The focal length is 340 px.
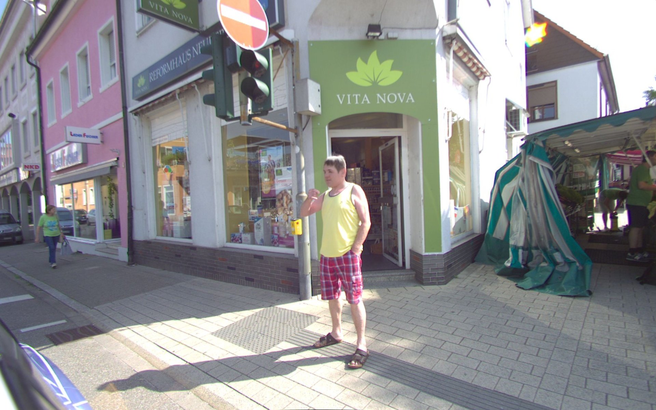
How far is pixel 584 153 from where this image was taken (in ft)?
50.7

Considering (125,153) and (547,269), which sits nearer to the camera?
(547,269)

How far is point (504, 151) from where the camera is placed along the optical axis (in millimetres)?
8874

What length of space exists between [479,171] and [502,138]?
2.69m

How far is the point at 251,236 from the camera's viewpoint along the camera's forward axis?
6565mm

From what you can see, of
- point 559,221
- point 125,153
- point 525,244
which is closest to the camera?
point 559,221

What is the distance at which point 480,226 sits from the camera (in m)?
6.77

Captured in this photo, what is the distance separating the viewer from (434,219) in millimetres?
4775

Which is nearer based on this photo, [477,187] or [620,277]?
[620,277]

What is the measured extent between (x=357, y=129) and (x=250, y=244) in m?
2.72

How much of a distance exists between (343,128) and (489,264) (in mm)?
3444

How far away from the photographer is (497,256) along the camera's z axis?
19.5 feet

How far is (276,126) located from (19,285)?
285 inches

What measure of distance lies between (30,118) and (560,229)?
20.6m

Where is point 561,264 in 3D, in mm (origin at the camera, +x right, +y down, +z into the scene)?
(3265, 812, 4658)

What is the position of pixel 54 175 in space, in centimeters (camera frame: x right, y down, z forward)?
(-1069, -111, 1358)

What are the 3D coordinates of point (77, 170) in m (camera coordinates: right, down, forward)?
(-8.31, -1.10, 11.56)

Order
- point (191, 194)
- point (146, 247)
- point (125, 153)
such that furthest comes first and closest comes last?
point (125, 153) → point (146, 247) → point (191, 194)

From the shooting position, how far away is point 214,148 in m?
6.21

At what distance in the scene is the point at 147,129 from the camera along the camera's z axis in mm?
8096

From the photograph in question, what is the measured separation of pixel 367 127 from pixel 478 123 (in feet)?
8.41

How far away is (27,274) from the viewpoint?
8620 mm
